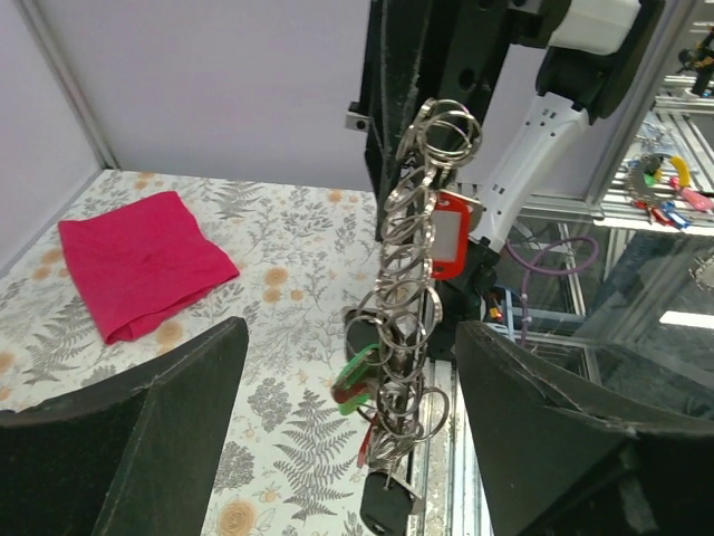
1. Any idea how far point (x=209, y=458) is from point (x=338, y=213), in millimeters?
724
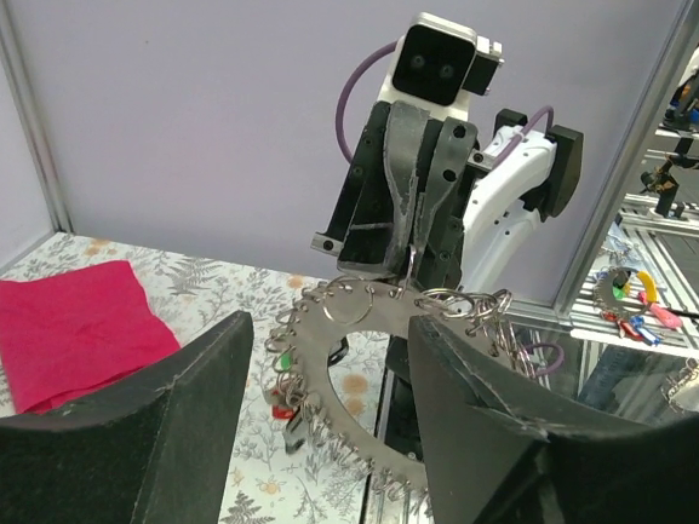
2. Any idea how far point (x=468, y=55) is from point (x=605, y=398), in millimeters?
646
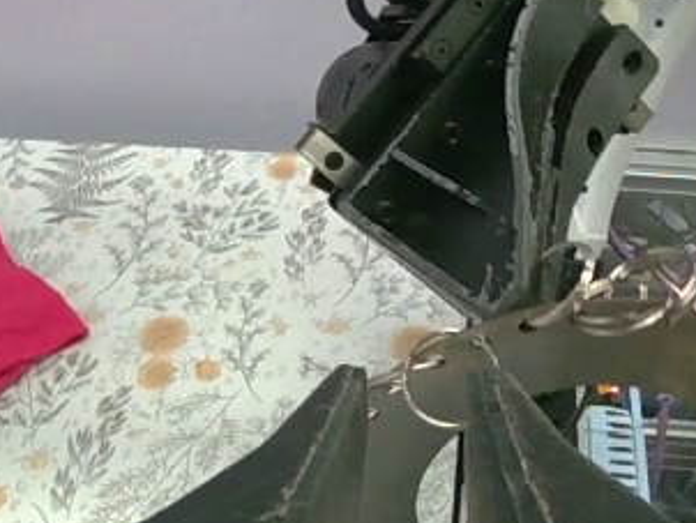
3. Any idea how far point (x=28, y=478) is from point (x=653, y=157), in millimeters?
623
